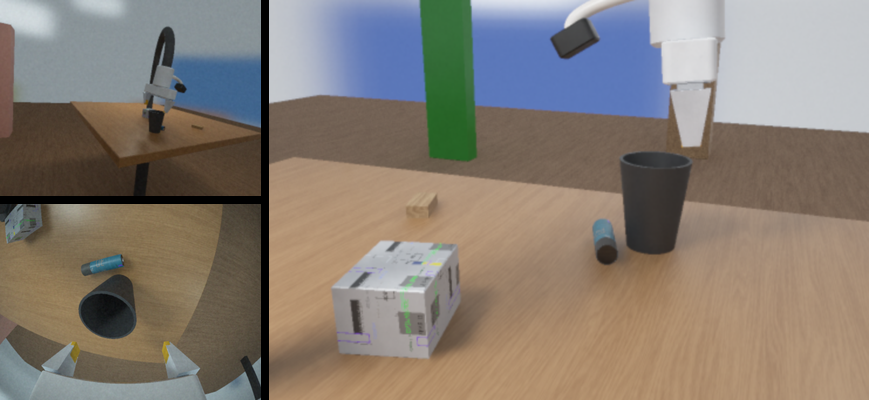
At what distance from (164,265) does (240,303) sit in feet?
4.358

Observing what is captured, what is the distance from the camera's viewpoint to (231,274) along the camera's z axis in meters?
0.706

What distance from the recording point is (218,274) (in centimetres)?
73.6

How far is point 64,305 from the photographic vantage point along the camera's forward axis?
0.784ft

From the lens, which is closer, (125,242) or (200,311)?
(125,242)

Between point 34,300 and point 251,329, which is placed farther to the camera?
point 251,329

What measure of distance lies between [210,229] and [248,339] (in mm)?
2302

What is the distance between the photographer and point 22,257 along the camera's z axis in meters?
0.179

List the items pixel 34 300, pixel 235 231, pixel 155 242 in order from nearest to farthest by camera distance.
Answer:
1. pixel 155 242
2. pixel 34 300
3. pixel 235 231

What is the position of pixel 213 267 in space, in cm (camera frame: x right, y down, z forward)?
(66.2, -27.8, 71.4)

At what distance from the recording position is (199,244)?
0.148m

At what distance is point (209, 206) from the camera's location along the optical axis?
10.8 cm

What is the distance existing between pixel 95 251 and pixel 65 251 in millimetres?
61

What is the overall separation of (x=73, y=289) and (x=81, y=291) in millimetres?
19

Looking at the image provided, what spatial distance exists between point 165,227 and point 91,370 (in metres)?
2.320

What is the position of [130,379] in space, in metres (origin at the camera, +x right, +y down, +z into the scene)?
(-0.001, 1.495, 1.840)

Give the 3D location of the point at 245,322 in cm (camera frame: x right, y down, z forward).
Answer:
(155.3, 28.3, 95.4)

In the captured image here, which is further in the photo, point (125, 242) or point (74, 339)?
point (74, 339)

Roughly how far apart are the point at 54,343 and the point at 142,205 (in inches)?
79.68

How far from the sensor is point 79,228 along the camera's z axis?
0.497 feet

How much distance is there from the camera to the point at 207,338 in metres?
1.113

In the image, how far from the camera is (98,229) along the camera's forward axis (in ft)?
0.500

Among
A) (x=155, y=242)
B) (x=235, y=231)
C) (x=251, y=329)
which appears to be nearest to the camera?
(x=155, y=242)
